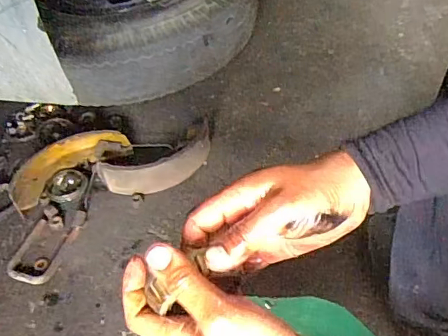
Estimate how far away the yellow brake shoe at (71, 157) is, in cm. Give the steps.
Edge pixels: (9, 197), (120, 132)
Actual size across the line of sight: about 26.9 cm
Apparent size = sqrt((120 - 9)^2 + (197 - 132)^2) = 129 px
Focal length: about 480 px
Depth = focal length * actual size / apparent size = 480 * 26.9 / 129 = 100.1 cm
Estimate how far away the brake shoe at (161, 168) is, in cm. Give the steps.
Edge pixels: (102, 184), (210, 140)
Actual size across the line of sight: about 24.2 cm
Apparent size = sqrt((210 - 102)^2 + (184 - 140)^2) = 117 px
Depth = focal length * actual size / apparent size = 480 * 24.2 / 117 = 99.3 cm
